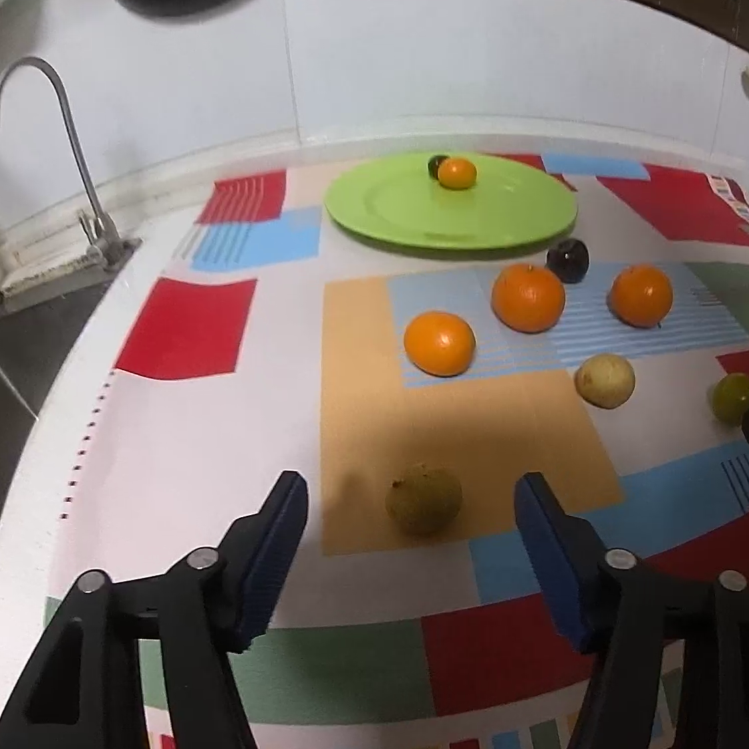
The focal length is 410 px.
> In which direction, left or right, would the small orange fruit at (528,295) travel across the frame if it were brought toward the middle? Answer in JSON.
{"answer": "left"}
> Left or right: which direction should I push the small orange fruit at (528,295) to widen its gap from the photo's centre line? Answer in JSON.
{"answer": "right"}
